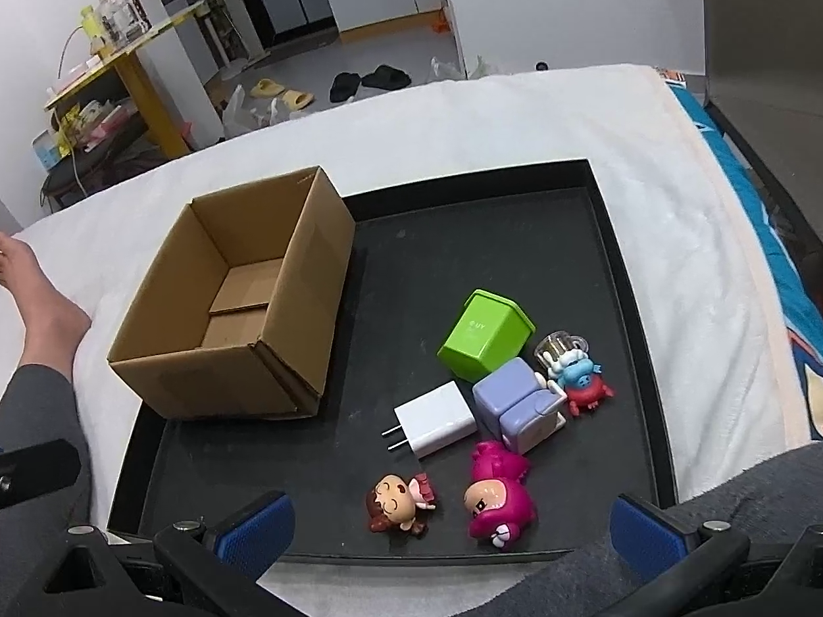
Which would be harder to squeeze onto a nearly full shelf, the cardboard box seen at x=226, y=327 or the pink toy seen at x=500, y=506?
The cardboard box

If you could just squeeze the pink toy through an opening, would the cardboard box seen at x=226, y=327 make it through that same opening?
No

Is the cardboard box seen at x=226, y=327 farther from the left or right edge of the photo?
Right

